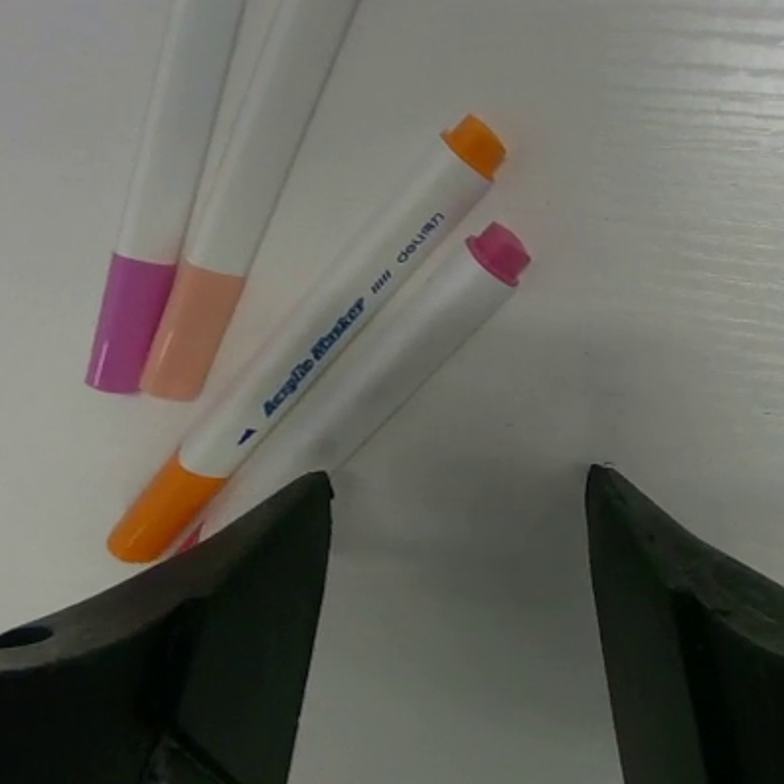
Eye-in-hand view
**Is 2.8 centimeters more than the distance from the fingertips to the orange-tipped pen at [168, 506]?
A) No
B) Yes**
A) No

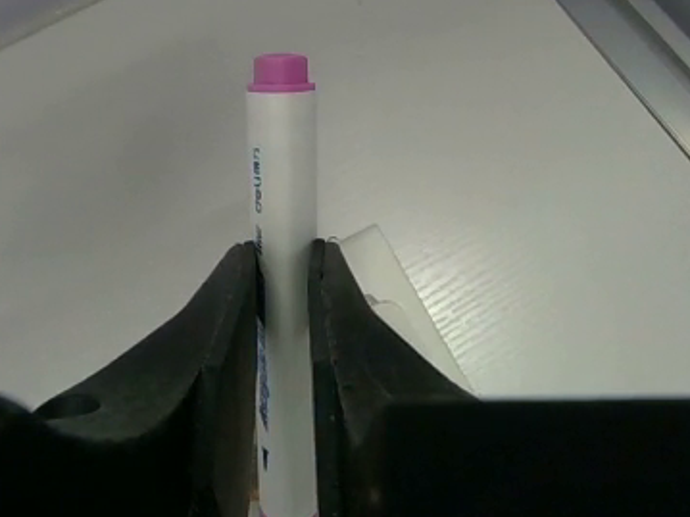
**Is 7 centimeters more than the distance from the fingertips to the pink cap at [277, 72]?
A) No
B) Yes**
B) Yes

